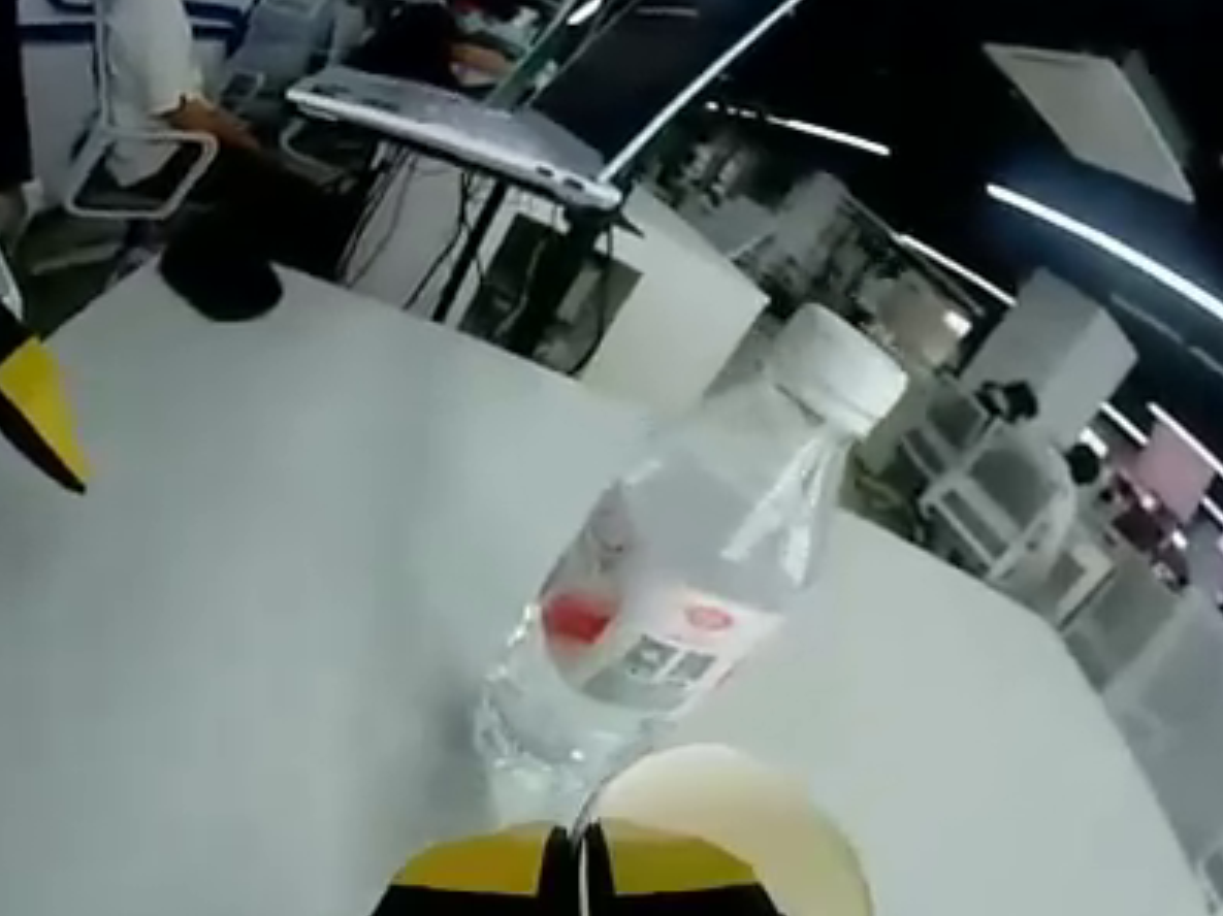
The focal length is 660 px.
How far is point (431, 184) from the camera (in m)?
1.26
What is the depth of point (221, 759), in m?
0.17
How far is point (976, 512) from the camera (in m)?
2.42
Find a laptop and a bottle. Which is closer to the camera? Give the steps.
Laptop: at (561, 146), depth ≈ 49.2 cm
Bottle: at (695, 552), depth ≈ 15.3 cm
Depths: 15.3 < 49.2
Closer: bottle
